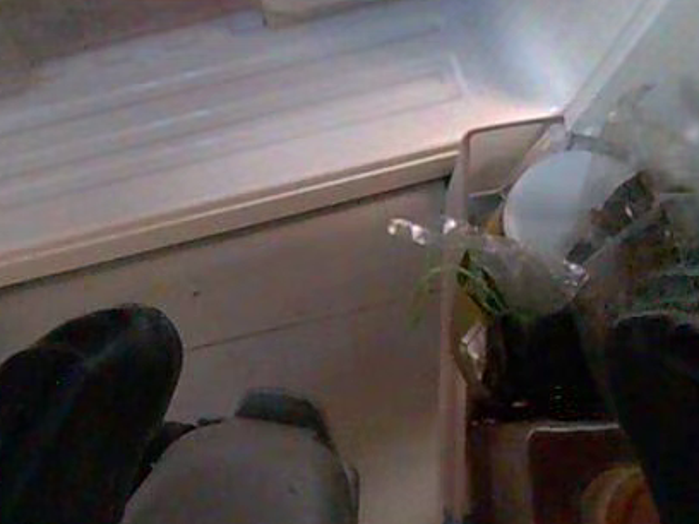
the point at (269, 83) z-depth	485 millimetres
nearer of the point at (353, 83) and the point at (603, 38)	The point at (603, 38)
depth of the point at (545, 14)	459 millimetres
